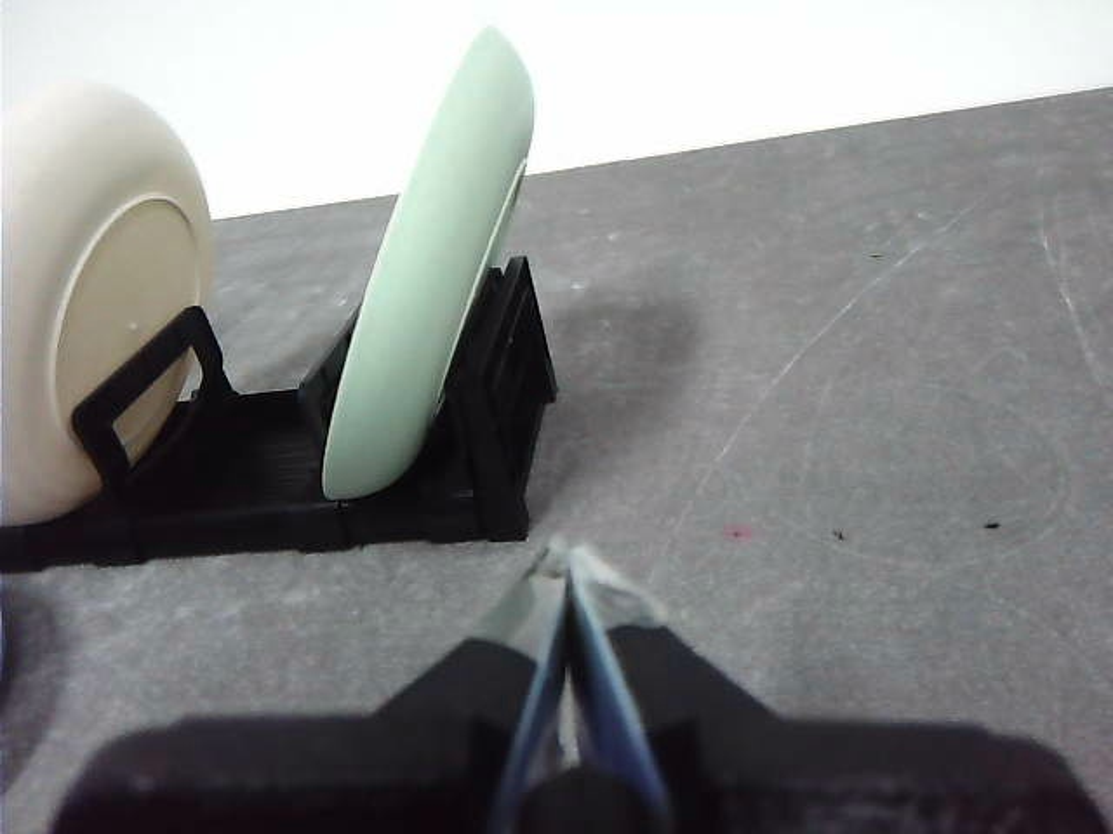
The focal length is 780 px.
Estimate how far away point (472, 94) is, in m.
0.248
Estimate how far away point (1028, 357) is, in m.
0.365
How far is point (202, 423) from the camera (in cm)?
41.7
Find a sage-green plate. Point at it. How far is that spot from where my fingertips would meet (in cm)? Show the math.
Where the fingertips would meet: at (569, 565), depth ≈ 13.4 cm
Sage-green plate: at (454, 207), depth ≈ 24.0 cm
Ahead = object depth - fingertip depth = 24.0 - 13.4 = 10.6 cm
Right of the fingertips ≈ -3.5 cm
Down from the fingertips ≈ -8.9 cm
Distance = √(ahead² + right² + down²) = √(10.6² + (-3.5)² + (-8.9)²) = 14.3 cm
